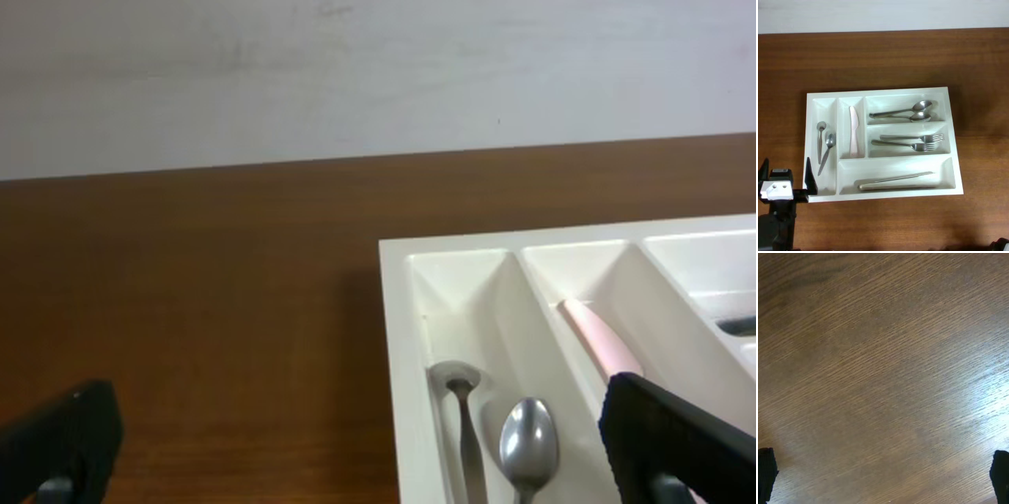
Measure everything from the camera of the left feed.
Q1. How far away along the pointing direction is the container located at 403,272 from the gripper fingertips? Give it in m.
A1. Approx. 0.215 m

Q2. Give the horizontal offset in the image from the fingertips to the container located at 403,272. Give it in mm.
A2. Right: 25 mm

